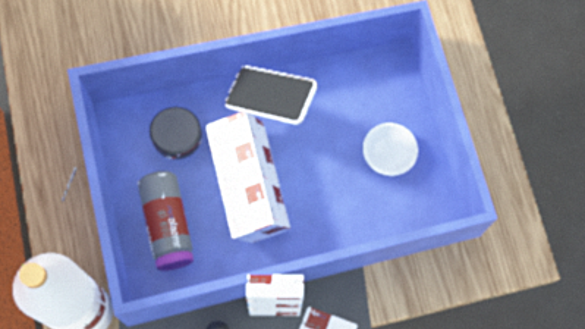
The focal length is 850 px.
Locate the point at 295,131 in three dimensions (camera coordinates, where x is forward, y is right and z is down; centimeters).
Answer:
(148.8, 0.6, -5.8)

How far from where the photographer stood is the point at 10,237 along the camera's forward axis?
2.178 metres

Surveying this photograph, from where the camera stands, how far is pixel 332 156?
4.839 feet

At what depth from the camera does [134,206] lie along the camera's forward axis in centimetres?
144.0

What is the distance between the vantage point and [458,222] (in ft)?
4.333

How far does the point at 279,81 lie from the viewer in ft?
4.504

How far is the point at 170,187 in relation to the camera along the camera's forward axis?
4.569ft

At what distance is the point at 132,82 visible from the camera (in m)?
1.454

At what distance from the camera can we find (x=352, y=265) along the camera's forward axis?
1.380 metres

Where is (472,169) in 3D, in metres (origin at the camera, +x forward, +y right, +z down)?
(1.349, 0.292, 0.008)

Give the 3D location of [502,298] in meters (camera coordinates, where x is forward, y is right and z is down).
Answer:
(2.256, 0.569, 0.365)

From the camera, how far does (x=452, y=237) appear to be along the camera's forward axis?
1.374 meters
